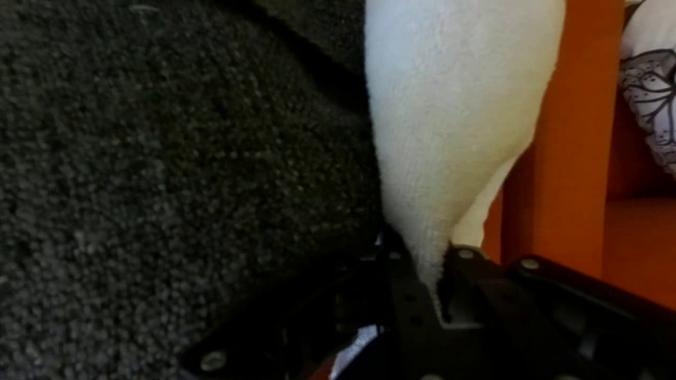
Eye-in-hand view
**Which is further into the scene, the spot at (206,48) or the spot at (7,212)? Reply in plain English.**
The spot at (206,48) is further.

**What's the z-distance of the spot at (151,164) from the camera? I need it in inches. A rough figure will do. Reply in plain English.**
Looks like 4 inches.

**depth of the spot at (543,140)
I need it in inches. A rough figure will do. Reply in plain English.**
14 inches or so.

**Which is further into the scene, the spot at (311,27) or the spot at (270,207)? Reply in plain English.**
It would be the spot at (311,27).

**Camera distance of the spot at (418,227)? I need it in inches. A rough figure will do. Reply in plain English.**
That's 6 inches.

